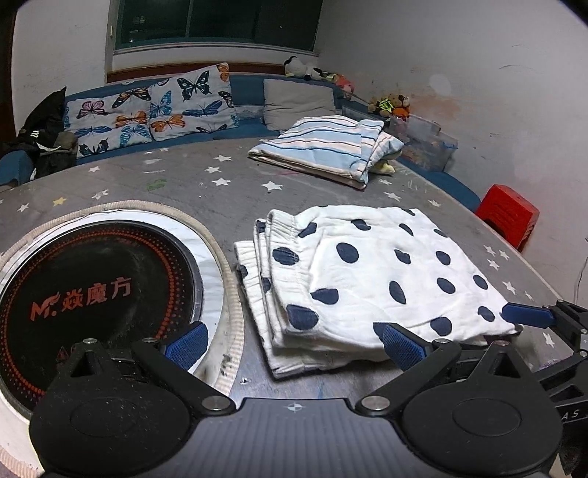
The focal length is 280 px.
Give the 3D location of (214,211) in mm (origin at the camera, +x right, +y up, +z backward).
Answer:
(-94, 52, -302)

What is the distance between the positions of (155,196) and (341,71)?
263.9 cm

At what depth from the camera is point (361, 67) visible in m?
1.972

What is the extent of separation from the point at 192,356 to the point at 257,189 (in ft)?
0.909

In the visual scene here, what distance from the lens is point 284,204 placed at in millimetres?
337

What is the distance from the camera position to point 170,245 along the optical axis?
25.4 cm

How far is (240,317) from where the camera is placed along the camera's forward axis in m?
0.202

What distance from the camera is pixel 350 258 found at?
0.217 meters

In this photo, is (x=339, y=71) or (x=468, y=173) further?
(x=339, y=71)

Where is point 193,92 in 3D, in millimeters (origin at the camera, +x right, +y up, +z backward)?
(-670, 1063, -1439)

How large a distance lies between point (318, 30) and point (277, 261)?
3265 mm

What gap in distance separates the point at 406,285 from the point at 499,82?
180.1 cm

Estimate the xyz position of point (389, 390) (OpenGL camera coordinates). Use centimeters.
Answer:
(2.6, -3.7, -6.6)

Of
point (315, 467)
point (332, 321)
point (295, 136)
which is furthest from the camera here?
point (295, 136)

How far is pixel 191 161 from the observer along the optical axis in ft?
1.324

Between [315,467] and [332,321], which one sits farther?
[332,321]

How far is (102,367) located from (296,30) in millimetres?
3263

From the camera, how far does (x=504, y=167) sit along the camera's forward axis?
4.080 ft

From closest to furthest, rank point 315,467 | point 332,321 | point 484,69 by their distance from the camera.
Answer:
point 315,467, point 332,321, point 484,69

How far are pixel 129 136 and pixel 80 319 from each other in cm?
154.8

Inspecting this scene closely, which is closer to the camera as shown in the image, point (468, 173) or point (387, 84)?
point (468, 173)

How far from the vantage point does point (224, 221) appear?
11.45 inches

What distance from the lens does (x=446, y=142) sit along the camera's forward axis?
4.765 ft
